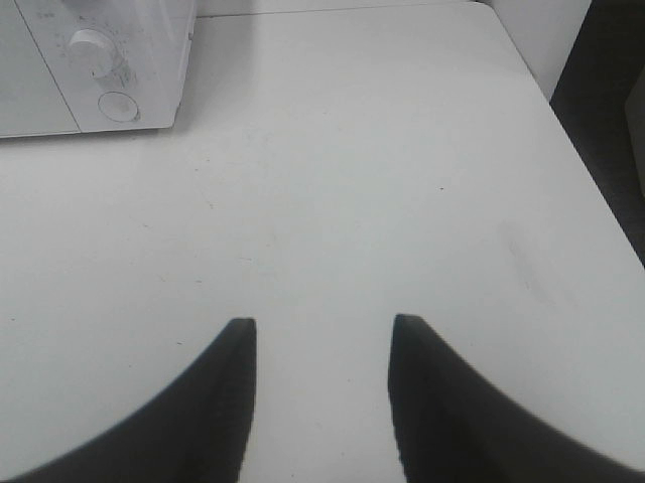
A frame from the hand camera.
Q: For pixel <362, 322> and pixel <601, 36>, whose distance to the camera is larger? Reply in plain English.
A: Pixel <601, 36> sits farther back.
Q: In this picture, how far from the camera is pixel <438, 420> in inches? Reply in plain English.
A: 3.3 in.
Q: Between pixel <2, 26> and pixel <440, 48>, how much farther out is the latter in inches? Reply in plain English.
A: 8.8 in farther.
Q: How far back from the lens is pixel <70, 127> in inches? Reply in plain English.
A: I'd say 19.8 in.
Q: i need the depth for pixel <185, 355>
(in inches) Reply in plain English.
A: Approximately 15.0 in.
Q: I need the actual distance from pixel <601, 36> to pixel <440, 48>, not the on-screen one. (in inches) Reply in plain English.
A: They're about 72.4 in apart.
